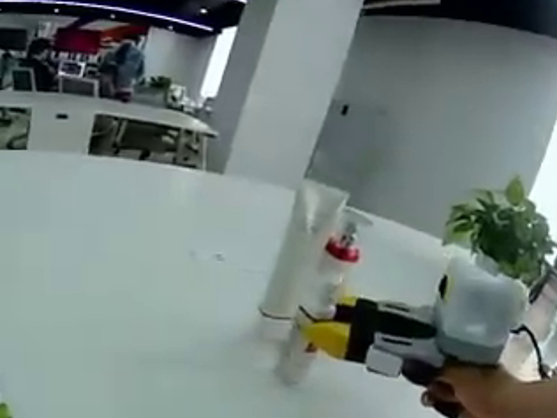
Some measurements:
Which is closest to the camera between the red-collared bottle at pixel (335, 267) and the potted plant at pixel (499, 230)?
the red-collared bottle

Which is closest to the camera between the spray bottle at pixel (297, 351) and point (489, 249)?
the spray bottle at pixel (297, 351)

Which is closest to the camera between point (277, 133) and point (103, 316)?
point (103, 316)

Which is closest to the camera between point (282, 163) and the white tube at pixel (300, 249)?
the white tube at pixel (300, 249)

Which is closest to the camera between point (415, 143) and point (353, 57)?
point (415, 143)

